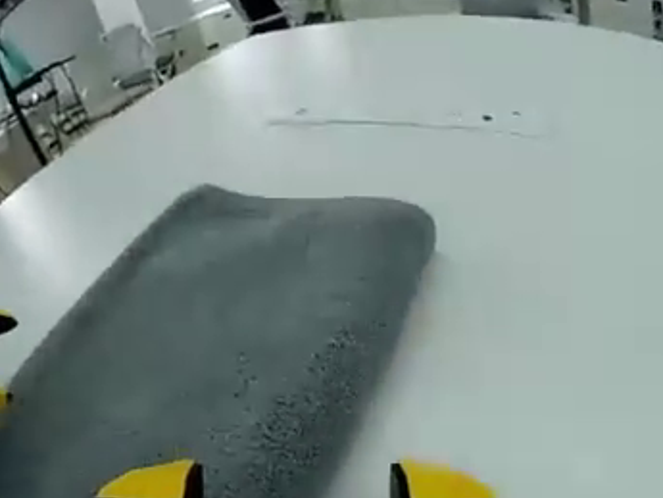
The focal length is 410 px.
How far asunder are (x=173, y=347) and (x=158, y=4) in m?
4.62

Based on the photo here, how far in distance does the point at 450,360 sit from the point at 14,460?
8.79 inches

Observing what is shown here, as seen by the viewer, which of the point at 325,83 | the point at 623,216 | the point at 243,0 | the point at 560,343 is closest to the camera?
the point at 560,343

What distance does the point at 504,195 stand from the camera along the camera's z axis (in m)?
0.25

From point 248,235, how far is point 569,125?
11.74 inches

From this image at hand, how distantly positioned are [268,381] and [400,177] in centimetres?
18.5

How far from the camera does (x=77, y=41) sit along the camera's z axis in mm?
3414

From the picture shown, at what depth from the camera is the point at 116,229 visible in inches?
12.85

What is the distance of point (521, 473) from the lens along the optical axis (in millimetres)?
124

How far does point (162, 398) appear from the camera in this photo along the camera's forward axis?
0.16 meters

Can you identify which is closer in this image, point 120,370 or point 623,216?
point 120,370

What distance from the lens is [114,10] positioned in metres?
3.35

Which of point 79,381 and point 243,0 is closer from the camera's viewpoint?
point 79,381

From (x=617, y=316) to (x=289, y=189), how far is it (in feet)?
0.79

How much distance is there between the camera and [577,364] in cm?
15.2

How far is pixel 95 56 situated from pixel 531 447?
15.969 ft

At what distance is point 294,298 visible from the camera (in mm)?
188

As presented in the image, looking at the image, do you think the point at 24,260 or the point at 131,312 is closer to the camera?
the point at 131,312

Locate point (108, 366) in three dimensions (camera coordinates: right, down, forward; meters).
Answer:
(-0.113, 0.058, 0.177)

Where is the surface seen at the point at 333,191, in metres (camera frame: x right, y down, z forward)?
(0.002, -0.042, 0.292)

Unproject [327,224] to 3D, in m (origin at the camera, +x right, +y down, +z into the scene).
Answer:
(-0.002, -0.014, 0.224)

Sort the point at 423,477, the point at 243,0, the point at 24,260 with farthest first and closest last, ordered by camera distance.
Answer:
the point at 243,0
the point at 24,260
the point at 423,477

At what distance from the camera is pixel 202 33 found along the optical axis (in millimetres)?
3378
